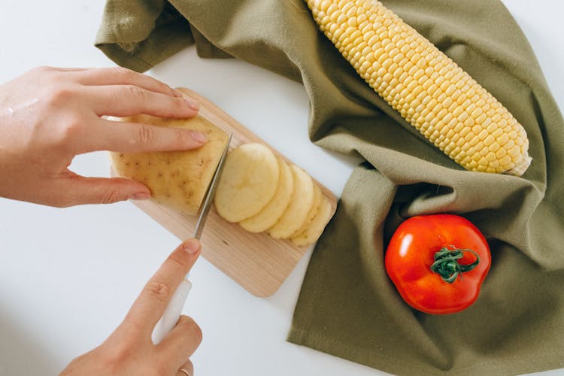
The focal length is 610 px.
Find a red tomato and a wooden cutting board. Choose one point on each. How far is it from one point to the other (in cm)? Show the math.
Red tomato: pixel (438, 262), depth: about 44.7 cm
Wooden cutting board: pixel (228, 238), depth: about 50.5 cm
Gap across the image: about 15.9 cm
Depth gap = 50.5 - 44.7 = 5.8 cm
Straight-line distance = sqrt(gap across the image^2 + depth gap^2) = sqrt(15.9^2 + 5.8^2) = 16.9 cm
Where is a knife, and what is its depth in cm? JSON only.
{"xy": [185, 283], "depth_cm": 42.1}
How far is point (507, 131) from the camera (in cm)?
45.9
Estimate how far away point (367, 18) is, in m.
0.463
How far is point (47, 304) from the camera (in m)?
0.534
